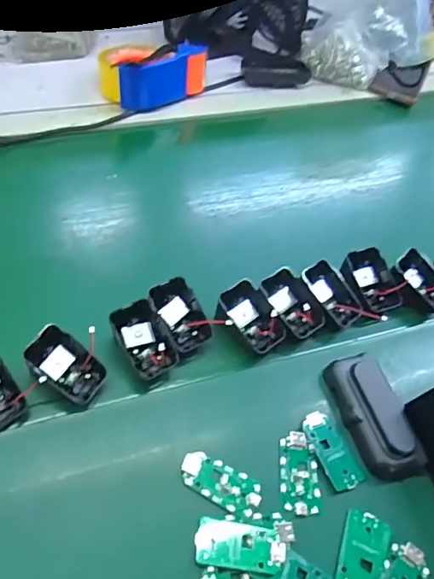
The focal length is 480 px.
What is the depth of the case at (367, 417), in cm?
42.2
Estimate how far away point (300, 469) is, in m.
0.394
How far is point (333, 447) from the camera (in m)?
0.408
